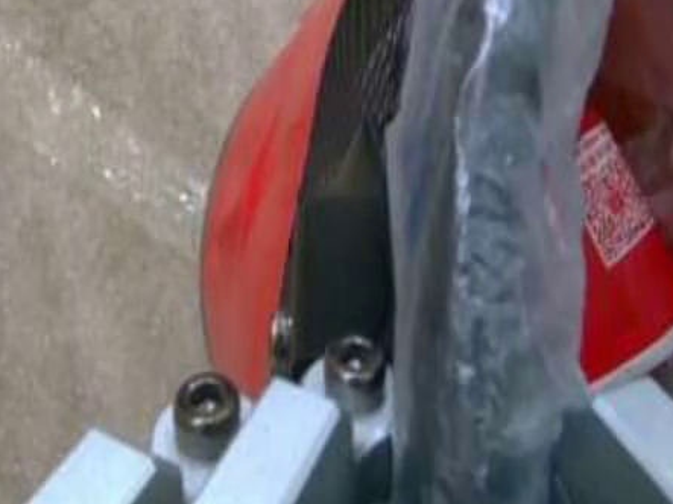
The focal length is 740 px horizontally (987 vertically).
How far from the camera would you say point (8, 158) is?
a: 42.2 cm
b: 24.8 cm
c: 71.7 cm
a: 42.2 cm
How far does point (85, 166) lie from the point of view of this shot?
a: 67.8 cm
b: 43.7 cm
b: 43.7 cm
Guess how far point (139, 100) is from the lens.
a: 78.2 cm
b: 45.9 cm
b: 45.9 cm
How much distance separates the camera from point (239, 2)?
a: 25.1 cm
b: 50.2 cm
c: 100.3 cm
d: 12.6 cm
b: 50.2 cm
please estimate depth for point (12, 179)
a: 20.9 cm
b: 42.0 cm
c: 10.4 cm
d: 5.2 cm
b: 42.0 cm
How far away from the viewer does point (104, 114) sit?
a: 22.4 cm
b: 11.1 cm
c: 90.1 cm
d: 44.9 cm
d: 44.9 cm
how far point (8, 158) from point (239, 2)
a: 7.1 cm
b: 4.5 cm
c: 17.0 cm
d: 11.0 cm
c: 17.0 cm
